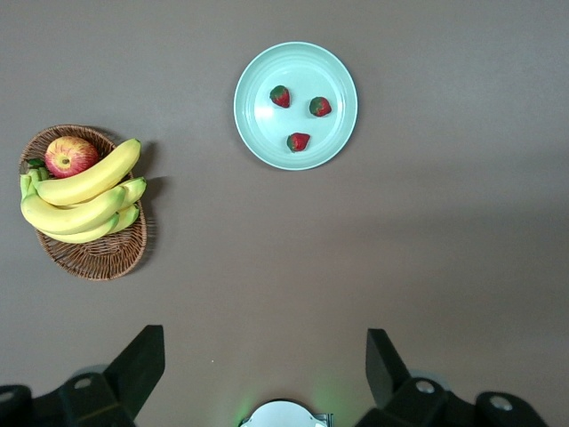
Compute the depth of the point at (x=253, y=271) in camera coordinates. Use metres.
0.648 m.
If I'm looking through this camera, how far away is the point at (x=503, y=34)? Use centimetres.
53.9 cm.
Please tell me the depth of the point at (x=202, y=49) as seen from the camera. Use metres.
0.561 m.
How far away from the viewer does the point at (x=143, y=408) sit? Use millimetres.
732 mm.
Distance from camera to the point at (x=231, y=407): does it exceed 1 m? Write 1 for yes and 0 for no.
0
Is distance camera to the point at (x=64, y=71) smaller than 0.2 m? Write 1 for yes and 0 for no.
0
